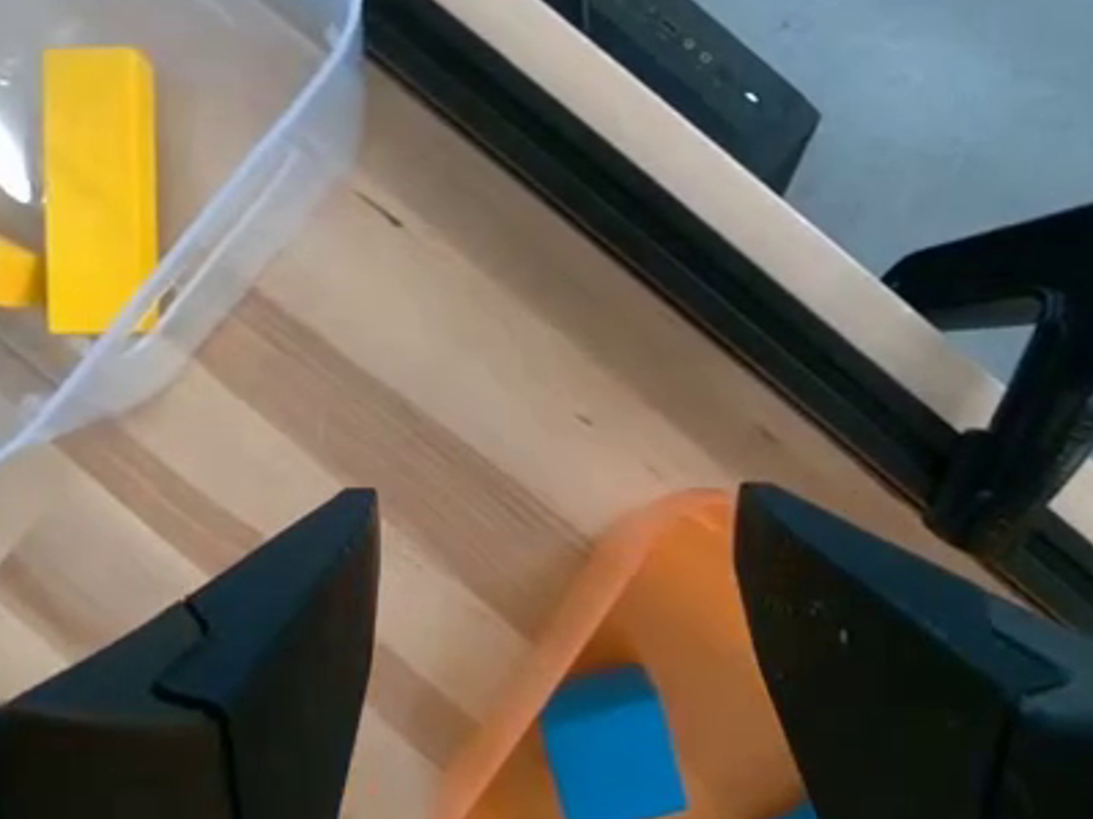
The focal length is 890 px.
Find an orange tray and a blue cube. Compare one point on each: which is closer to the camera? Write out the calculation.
Orange tray: at (650, 612), depth ≈ 25.1 cm
Blue cube: at (604, 721), depth ≈ 22.0 cm
Compare the depths: 22.0 < 25.1
Answer: blue cube
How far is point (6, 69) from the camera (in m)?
0.25
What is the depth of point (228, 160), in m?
0.25
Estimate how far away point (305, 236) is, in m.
0.25
